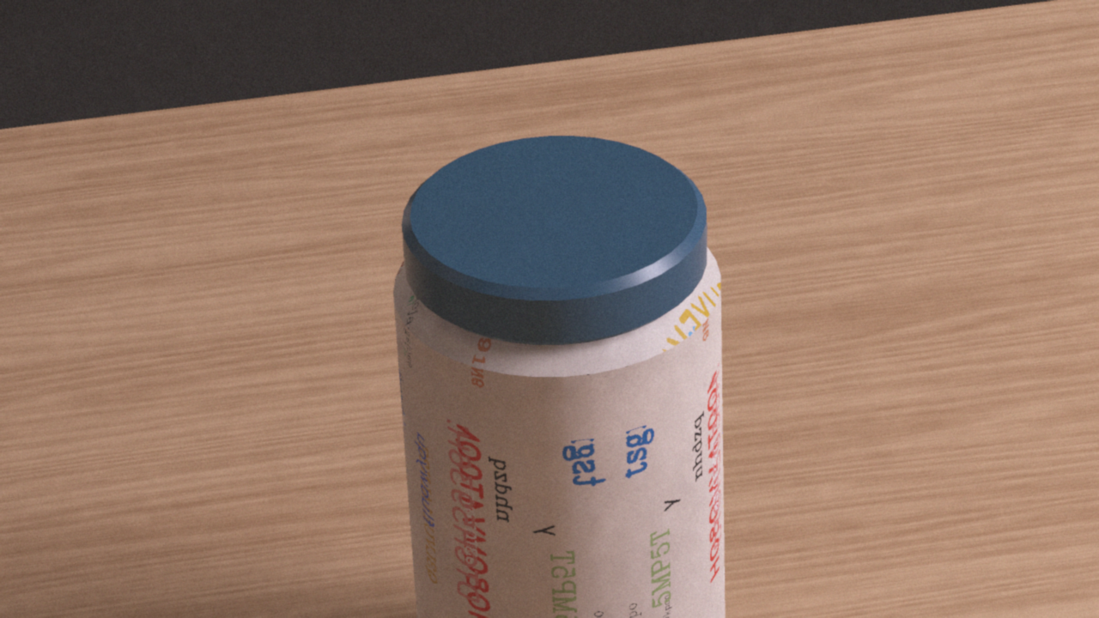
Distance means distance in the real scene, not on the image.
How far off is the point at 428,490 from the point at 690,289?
7.9cm

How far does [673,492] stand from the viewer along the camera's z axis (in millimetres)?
807

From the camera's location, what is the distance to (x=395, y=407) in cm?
98.4

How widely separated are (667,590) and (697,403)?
0.047m

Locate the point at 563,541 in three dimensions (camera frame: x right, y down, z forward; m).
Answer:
(0.003, 0.052, 0.803)

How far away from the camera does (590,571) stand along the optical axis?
80.8cm

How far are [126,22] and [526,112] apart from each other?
178.9 centimetres

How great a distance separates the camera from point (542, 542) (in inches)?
31.62

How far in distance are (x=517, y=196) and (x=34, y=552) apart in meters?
0.204

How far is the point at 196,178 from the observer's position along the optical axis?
1.090 meters

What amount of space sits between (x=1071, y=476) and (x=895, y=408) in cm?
5.5

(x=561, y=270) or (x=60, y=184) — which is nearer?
(x=561, y=270)

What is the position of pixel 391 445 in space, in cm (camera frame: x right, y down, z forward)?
(-4.3, 3.7, 96.9)

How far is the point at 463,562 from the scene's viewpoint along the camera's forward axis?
817 millimetres

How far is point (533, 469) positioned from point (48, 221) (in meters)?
0.322

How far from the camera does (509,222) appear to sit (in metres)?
0.794

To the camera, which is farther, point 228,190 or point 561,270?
point 228,190

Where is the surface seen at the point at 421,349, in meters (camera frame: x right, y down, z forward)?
(-0.029, 0.009, 0.793)

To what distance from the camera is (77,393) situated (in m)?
0.996

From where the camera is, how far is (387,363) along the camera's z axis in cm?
100.2
